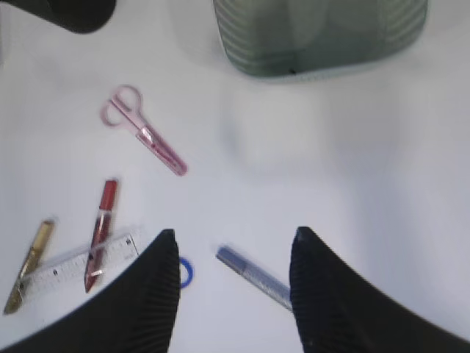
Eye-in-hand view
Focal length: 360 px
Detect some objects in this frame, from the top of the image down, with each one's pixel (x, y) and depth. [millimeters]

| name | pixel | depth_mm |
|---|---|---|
| pink scissors | [134, 120] | 394 |
| red pen | [103, 223] | 400 |
| gold pen | [45, 232] | 419 |
| clear plastic ruler | [120, 248] | 392 |
| blue ring | [183, 262] | 386 |
| dark gray marker | [280, 293] | 358 |

